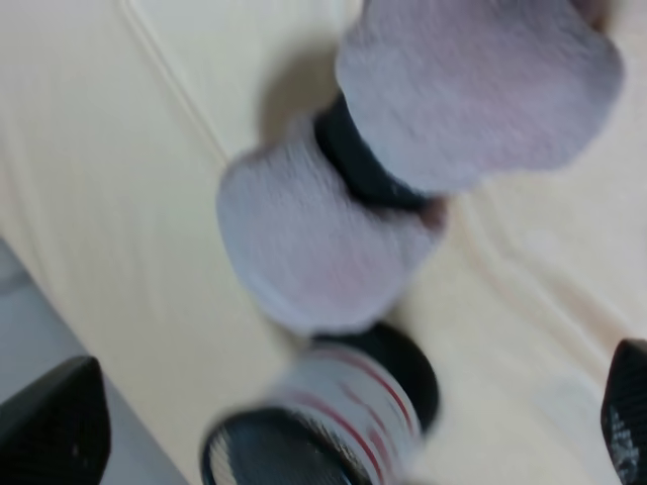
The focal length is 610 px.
Please tell me whether the blurred towel at (314, 243) or pixel (494, 230) is farther from the camera.
Pixel (494, 230)
Camera distance of pixel (436, 294)? I need it in millimetres.
325 millimetres
Which of the two, pixel (495, 161) or pixel (501, 211), is further from the camera?
Pixel (501, 211)
How much distance separates the camera from pixel (643, 192)? I need it in millimetres.
260 millimetres
Quick check: how far is pixel (123, 450) from the blurred towel at (314, 243)? I need it in millimetres.
366 millimetres
Work out how far pixel (636, 243) is from the camera's viewpoint. I need it in millimetres.
269 millimetres
What is the distance between pixel (636, 243) and pixel (494, 230), measured point to point? I need it in millimetres.
60 millimetres
Give me the depth of pixel (123, 450). I need it in millimetres.
521 millimetres
